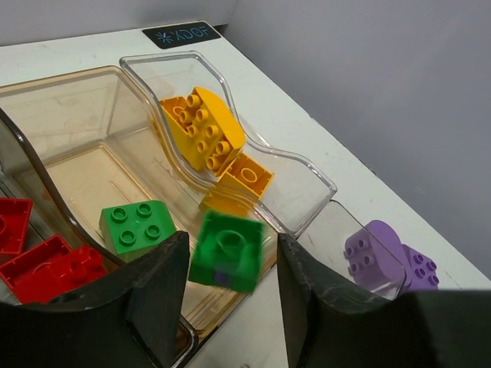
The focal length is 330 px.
A tight bounding box around the red bricks at pixel (x=32, y=259) must grow to also include the green brick at pixel (x=226, y=249). Which side edge has to be pushed outward, the left or right one? -> Right
If the arm drove the camera straight at either of the yellow bricks at pixel (x=203, y=125) or the green brick at pixel (x=226, y=249) at the same speed, which would leave less time to stop before impact? -> The green brick
If the wrist camera were rolled a full turn about its viewing axis before the shot, which side of the red bricks at pixel (x=32, y=259) would the green brick at pixel (x=226, y=249) appear on, right or left? -> Right
Suppose the wrist-camera picture is spun 180 degrees. Of the yellow bricks at pixel (x=203, y=125) or the green brick at pixel (x=226, y=249), which ends up closer to the image's bottom? -> The yellow bricks
